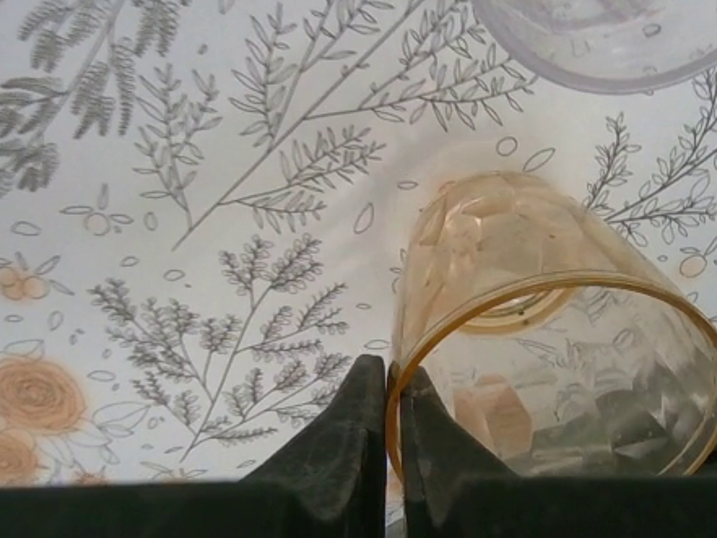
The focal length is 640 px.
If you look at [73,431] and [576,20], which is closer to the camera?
[576,20]

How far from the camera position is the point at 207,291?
22.6 cm

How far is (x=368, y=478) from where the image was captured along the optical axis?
8.2cm

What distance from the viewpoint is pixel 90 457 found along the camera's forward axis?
0.270 metres

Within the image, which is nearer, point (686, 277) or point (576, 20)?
point (576, 20)

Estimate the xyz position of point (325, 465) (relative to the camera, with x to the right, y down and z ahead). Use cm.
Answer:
(-0.4, 2.6, 8.4)

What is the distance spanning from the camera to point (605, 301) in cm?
19.2

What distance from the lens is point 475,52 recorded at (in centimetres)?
18.3

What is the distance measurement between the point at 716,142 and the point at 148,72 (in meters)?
0.172

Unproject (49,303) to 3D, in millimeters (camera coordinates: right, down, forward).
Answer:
(-110, 12, 230)

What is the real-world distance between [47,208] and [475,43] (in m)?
0.145

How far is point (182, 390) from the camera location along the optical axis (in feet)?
0.820

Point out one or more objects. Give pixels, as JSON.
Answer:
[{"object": "amber glass", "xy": [556, 364]}]

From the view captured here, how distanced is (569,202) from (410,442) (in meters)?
0.133

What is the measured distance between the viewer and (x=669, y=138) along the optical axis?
0.634 ft

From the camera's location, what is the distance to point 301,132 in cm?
19.6

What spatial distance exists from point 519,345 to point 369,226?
6.2cm

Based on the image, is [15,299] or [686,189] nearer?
[686,189]
